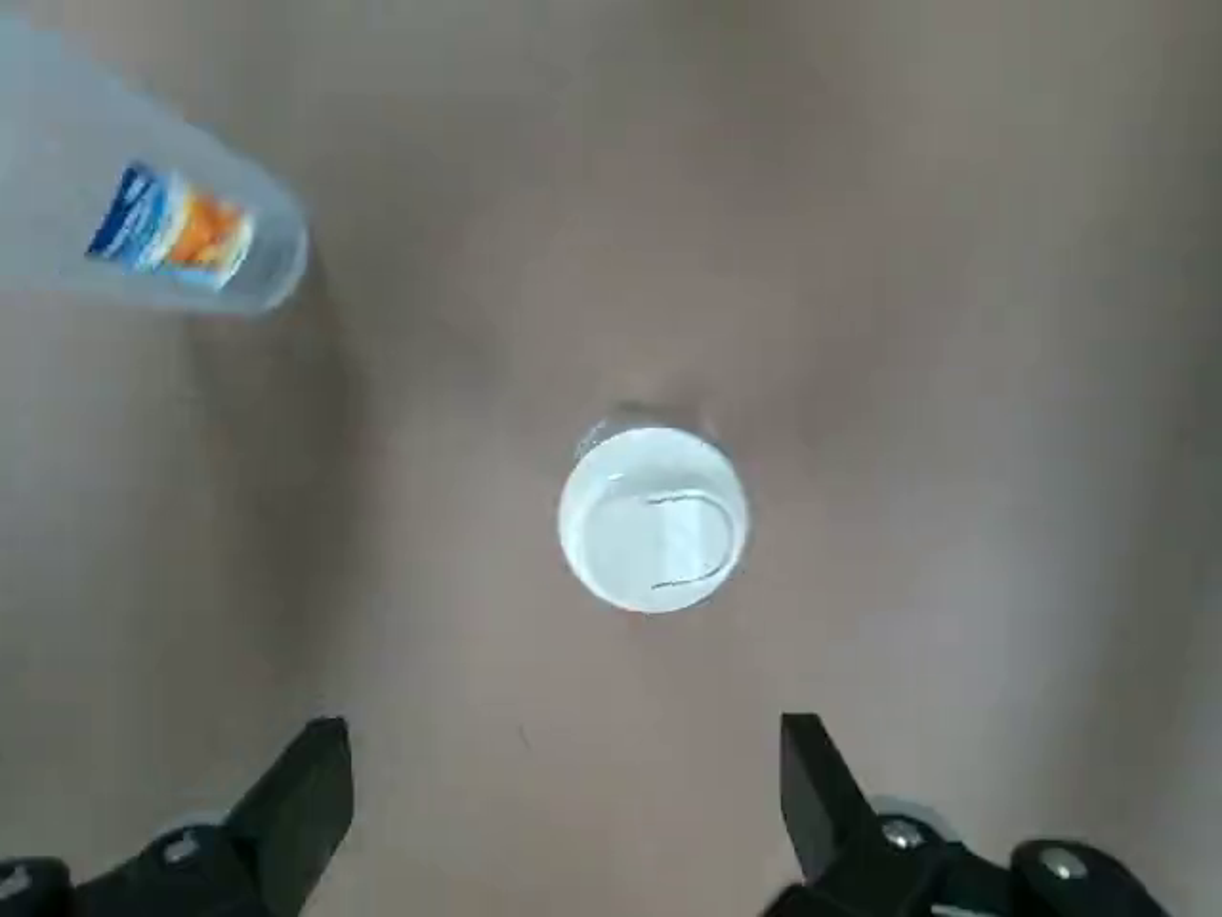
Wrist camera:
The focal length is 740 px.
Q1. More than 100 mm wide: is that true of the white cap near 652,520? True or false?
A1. False.

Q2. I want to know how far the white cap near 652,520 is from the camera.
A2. 202 mm.

